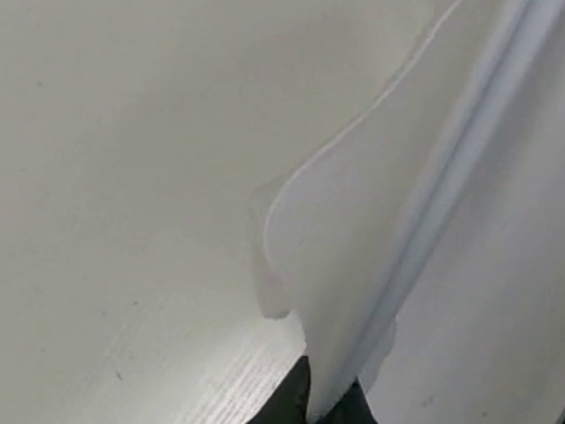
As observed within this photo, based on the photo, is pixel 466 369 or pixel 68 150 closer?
pixel 466 369

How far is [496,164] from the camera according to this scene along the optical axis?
1.620 feet

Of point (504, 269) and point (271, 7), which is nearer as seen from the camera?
point (504, 269)

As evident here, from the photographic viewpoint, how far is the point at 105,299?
48.1 centimetres

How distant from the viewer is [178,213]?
493mm

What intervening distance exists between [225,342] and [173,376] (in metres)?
0.042

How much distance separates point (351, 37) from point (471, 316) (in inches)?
8.81

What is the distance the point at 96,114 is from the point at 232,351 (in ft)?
0.645

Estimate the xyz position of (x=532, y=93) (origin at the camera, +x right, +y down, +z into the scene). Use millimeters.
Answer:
(186, -88, 507)

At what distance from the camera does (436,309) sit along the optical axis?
469mm

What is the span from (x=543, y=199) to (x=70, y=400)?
359 mm

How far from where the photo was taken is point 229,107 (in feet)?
1.679

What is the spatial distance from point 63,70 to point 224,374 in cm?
24.8

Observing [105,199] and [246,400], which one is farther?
[105,199]

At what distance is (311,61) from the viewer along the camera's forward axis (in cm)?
51.9

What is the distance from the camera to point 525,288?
470 millimetres

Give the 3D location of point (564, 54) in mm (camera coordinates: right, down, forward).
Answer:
(213, -119, 514)

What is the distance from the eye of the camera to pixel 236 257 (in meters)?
0.484

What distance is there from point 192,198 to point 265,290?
3.30 inches

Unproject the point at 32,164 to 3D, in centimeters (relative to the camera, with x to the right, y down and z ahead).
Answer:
(-17.5, -3.2, 50.8)

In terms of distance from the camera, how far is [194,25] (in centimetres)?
53.0
